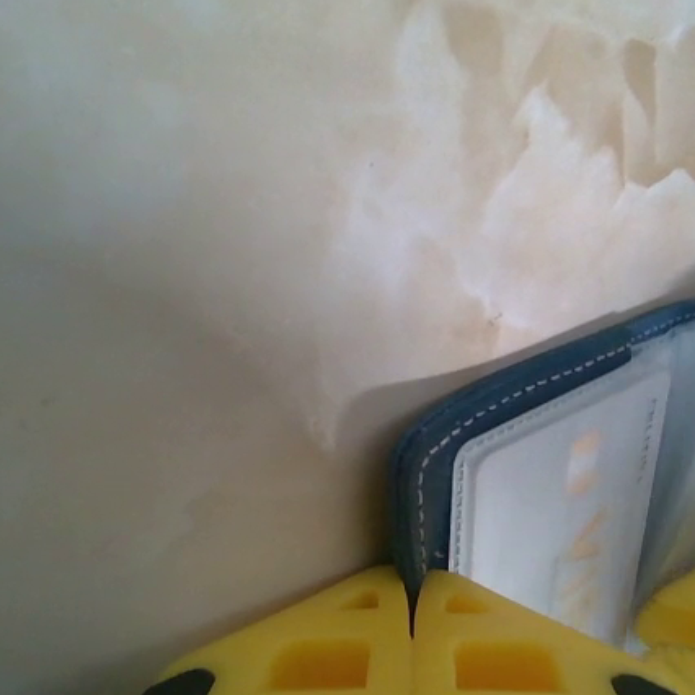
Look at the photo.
What planar move lines the claw up with the card holder at pixel (619, 459), no forward motion in mm? Answer in JSON. Positive means right and up. -> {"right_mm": 37, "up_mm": 7}
left or right of the gripper, the white VIP credit card at pixel (553, 486)? Answer in JSON. -> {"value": "right"}
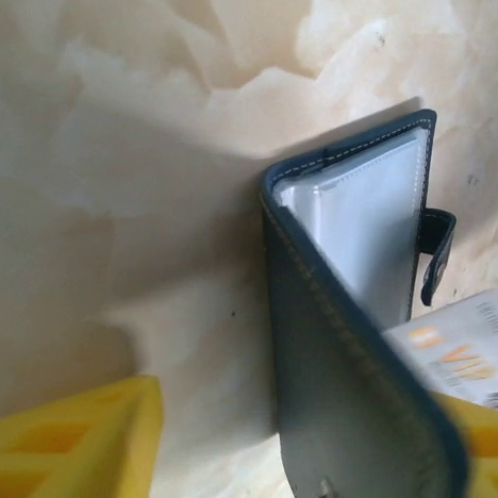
What planar move lines the claw up with the card holder at pixel (350, 223), no forward motion in mm? Answer in JSON. Positive means right and up. -> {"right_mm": 25, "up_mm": 22}
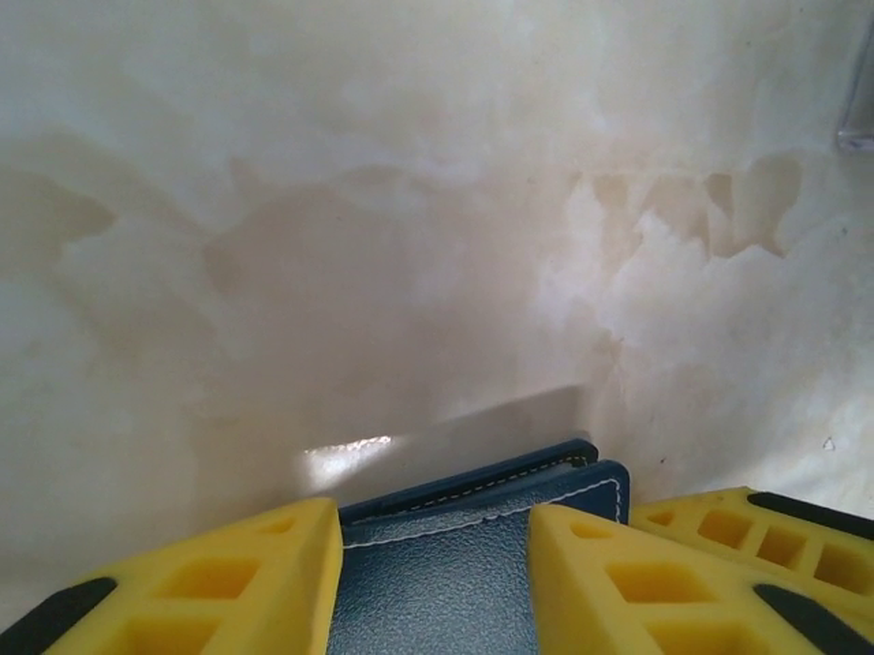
What planar move lines the claw up with the navy grained cover at pixel (434, 573), no forward motion in mm? Answer in JSON. Use signs: + is right and up. -> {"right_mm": 1, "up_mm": -17}
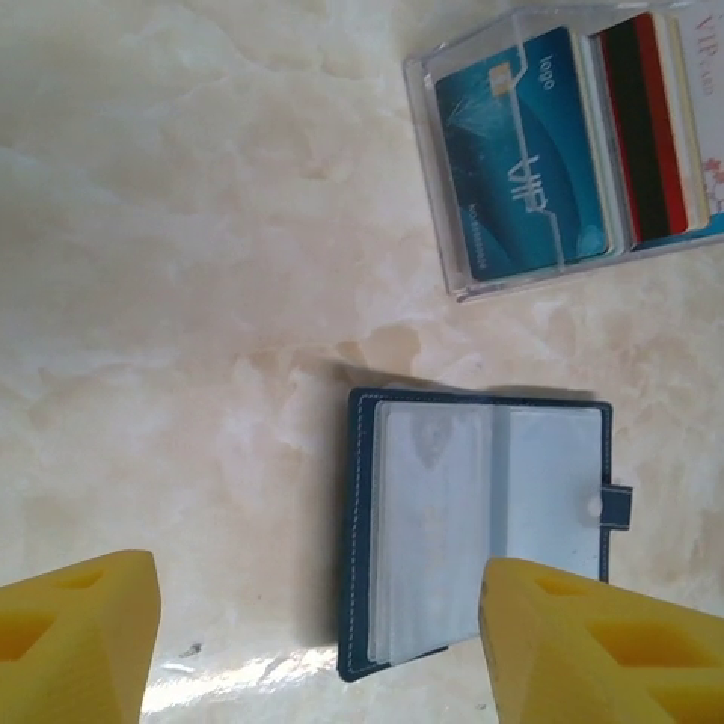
What planar move lines the claw up with the pale VIP card at pixel (723, 71), no forward motion in mm? Answer in JSON. Count right and up as positive. -> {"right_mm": 163, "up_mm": 75}
